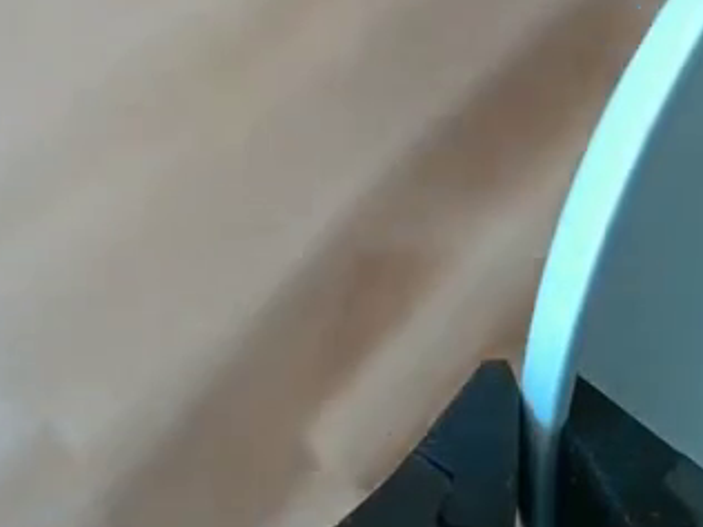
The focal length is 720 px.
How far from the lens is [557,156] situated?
0.910 ft

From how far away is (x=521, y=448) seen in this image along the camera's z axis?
8.1 centimetres

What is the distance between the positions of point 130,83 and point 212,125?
0.029 m

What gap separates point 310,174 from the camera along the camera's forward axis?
0.845 feet

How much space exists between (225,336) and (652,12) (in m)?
0.225

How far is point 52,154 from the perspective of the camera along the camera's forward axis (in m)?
0.243

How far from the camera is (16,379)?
0.229 meters

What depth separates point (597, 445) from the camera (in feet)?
0.243

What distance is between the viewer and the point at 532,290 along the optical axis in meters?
0.265

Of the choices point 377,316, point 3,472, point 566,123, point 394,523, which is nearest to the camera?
point 394,523

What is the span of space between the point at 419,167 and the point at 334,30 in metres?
0.059

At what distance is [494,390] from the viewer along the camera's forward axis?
91 millimetres

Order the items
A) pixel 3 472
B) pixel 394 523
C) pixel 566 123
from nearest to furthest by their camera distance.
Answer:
pixel 394 523 → pixel 3 472 → pixel 566 123

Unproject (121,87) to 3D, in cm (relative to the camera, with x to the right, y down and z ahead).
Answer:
(-7.4, -5.8, 25.1)

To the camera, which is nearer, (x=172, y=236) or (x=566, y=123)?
(x=172, y=236)

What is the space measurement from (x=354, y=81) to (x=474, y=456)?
21.3 centimetres

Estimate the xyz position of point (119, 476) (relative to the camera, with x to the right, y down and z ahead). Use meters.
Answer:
(-0.069, 0.064, 0.228)

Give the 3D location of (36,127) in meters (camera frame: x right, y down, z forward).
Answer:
(-0.097, -0.043, 0.244)

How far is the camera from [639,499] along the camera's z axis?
62 mm

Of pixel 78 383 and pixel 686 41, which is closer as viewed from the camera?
pixel 686 41

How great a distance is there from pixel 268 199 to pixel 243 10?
0.070 metres

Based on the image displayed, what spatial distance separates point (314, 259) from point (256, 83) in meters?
0.065

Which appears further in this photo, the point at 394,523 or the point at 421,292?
the point at 421,292
